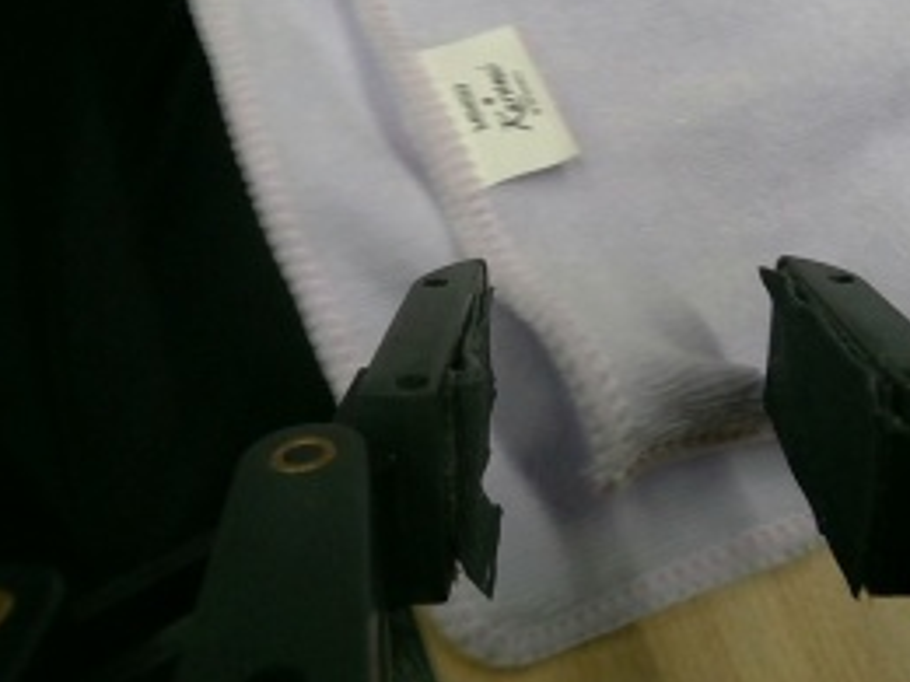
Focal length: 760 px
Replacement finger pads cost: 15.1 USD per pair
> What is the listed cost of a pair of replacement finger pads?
15.1 USD per pair
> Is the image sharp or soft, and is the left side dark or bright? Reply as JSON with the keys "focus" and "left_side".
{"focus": "soft", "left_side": "dark"}
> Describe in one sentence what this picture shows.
Two dark gripper fingers are positioned over a folded pale lavender cloth with stitched edges and a small tag, resting on a light wood-like surface beside a very dark area.
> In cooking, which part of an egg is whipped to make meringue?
The egg white
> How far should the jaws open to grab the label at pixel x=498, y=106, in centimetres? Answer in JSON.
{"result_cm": 2.1}
